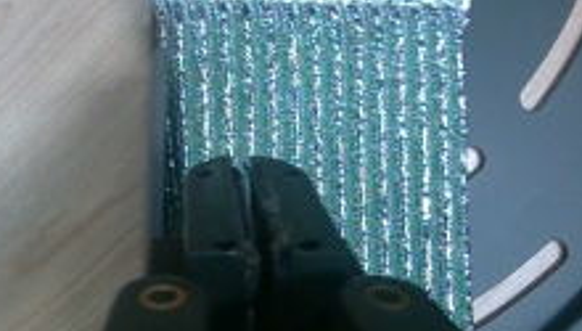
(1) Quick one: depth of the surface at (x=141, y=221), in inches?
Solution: 6.3
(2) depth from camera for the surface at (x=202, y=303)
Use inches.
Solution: 2.8
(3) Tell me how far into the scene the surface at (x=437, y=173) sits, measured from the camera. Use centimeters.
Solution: 15.9
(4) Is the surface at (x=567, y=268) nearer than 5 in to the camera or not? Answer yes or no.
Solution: no
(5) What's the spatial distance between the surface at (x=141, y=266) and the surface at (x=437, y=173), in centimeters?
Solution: 8.4
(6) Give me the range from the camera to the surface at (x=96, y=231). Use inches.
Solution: 6.2
